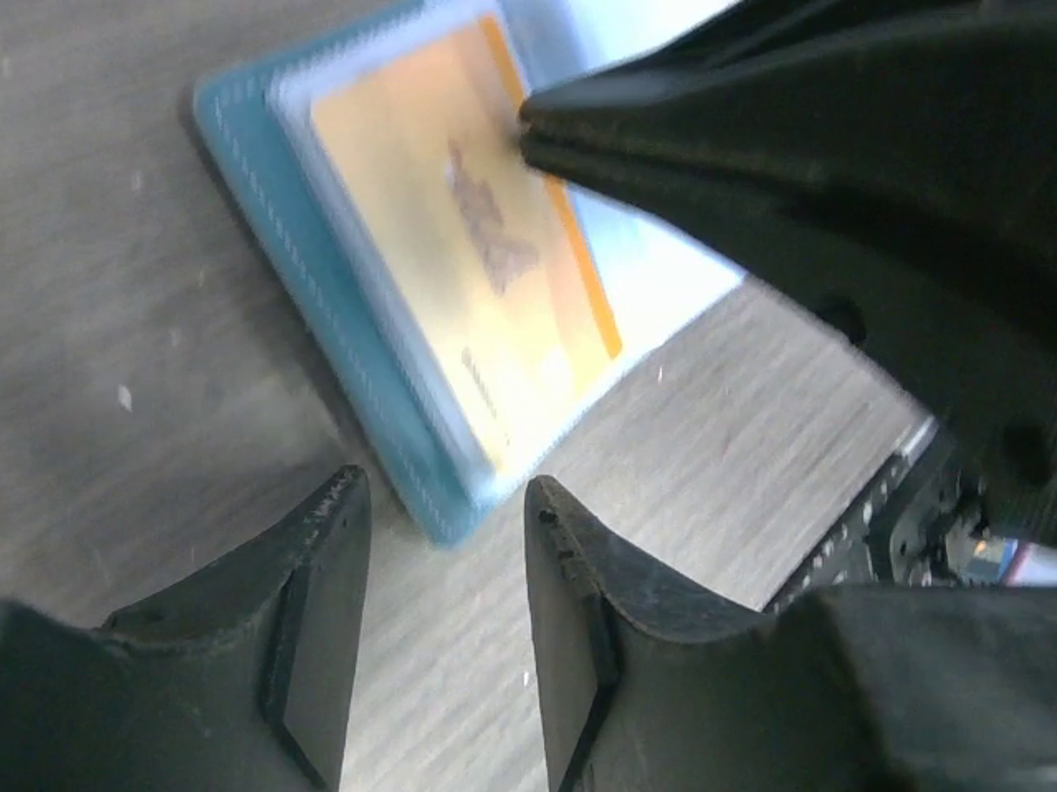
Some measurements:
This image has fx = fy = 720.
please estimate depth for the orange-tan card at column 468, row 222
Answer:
approximately 14.7 centimetres
